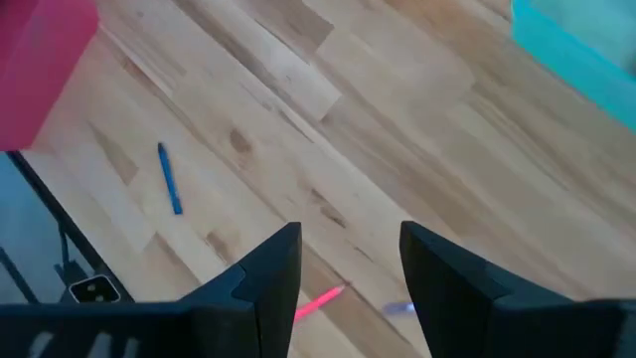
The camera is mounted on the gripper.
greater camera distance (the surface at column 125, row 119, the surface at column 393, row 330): The surface at column 125, row 119.
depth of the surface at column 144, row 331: 3.6 cm.
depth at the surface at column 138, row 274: 40.2 cm.
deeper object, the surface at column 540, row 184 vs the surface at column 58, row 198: The surface at column 58, row 198.
